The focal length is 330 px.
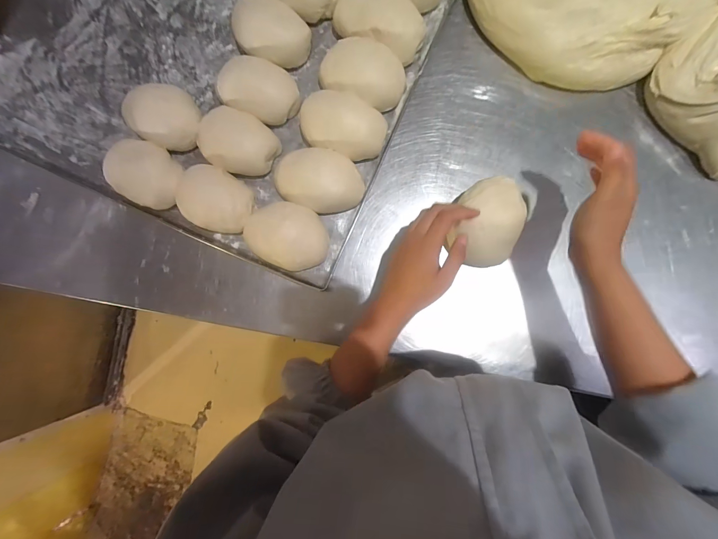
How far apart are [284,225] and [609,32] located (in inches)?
19.76

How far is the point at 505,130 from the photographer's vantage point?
20.04 inches

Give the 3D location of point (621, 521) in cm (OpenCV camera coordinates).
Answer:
(14.0, 13.4, 17.8)

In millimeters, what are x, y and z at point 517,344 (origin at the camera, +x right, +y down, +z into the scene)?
(233, 110, 492)

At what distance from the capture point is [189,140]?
0.520 m

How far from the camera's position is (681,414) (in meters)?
0.283

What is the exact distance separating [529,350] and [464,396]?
11.19 inches

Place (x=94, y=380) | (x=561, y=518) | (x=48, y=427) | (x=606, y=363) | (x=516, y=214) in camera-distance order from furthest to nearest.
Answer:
(x=94, y=380) > (x=48, y=427) > (x=516, y=214) > (x=606, y=363) > (x=561, y=518)

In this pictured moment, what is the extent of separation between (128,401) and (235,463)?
5.211 ft

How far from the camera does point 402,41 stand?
0.499 meters

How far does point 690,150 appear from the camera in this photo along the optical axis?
0.466m

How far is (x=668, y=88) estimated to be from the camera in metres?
0.455

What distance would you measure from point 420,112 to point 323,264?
0.277 metres

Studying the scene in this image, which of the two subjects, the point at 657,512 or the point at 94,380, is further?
the point at 94,380

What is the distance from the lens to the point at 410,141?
1.677ft

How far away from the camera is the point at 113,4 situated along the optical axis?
588mm

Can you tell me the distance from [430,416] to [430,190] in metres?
0.352

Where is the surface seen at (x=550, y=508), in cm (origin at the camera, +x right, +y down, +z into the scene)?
(9.9, 12.4, 17.3)

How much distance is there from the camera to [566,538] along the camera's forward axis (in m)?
0.161

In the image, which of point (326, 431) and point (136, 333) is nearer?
point (326, 431)

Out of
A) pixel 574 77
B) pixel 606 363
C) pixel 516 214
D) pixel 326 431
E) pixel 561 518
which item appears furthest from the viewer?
pixel 574 77

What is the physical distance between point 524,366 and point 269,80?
0.562 metres

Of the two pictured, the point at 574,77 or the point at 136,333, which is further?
the point at 136,333
